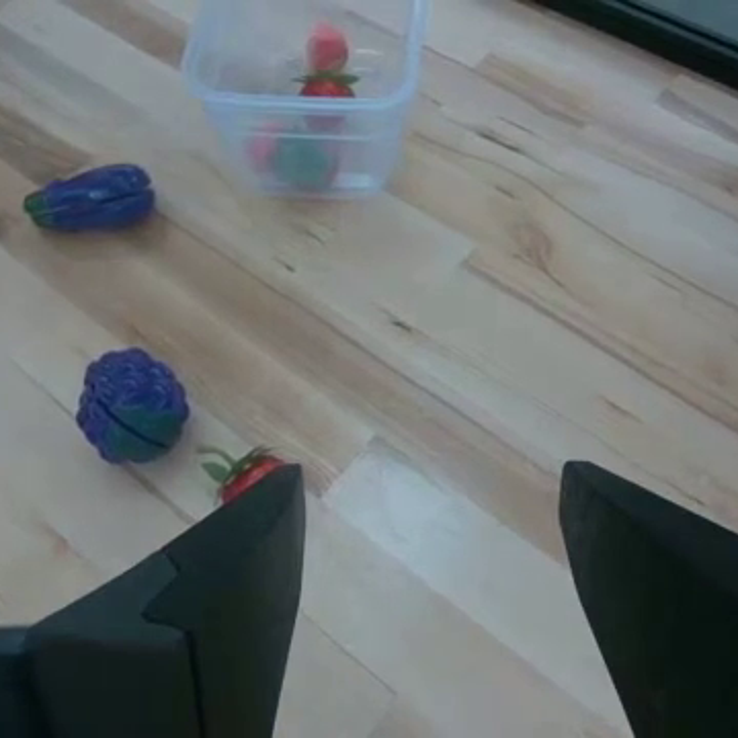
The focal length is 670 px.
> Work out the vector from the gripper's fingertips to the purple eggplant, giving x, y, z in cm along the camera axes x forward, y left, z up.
27.2, 16.8, 11.7
